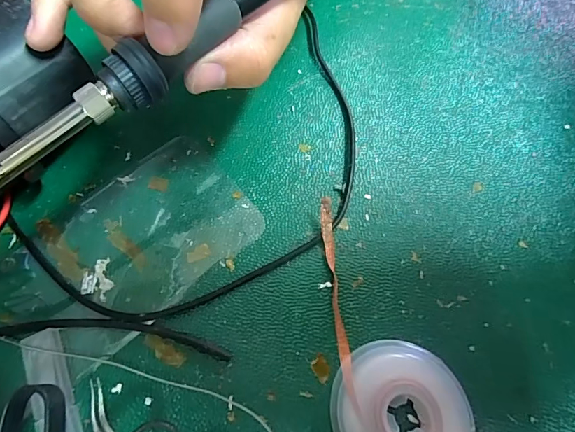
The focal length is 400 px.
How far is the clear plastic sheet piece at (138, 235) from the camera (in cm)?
19.0
